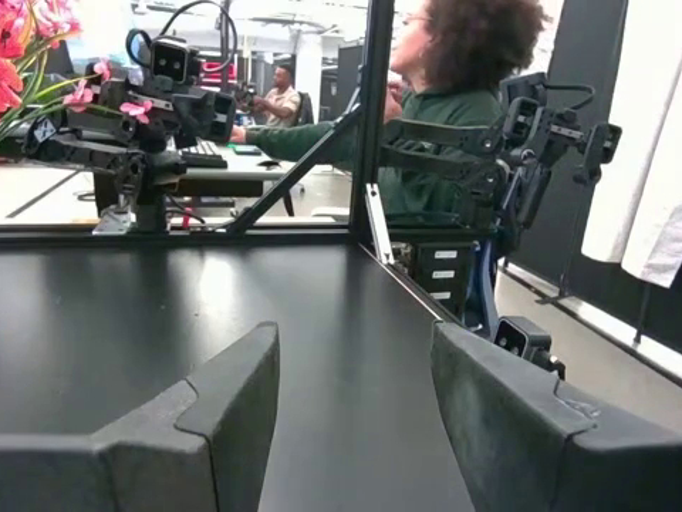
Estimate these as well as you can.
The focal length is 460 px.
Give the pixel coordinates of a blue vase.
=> I'd need a view that shows the blue vase, and this one doesn't.
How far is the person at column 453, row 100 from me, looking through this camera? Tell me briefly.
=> I'd say 1002 mm.
